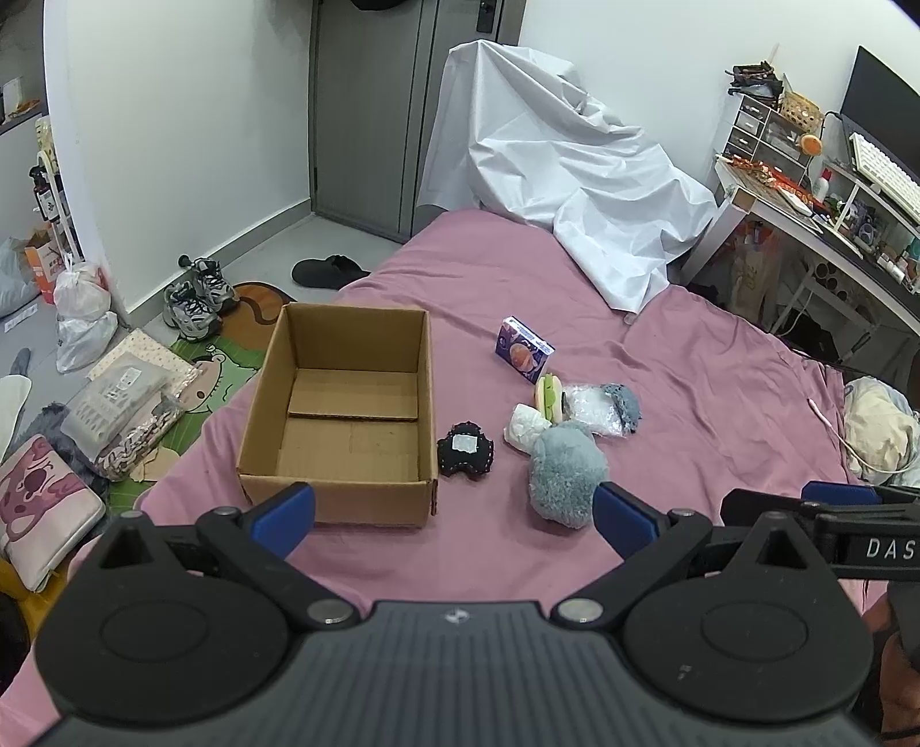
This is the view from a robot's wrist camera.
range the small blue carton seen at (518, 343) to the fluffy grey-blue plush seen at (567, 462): 18.6 centimeters.
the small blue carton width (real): 6.8 centimeters.
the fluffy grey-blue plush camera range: 34.6 centimeters.
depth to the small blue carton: 49.3 centimeters.
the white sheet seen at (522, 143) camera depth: 76.4 centimeters.
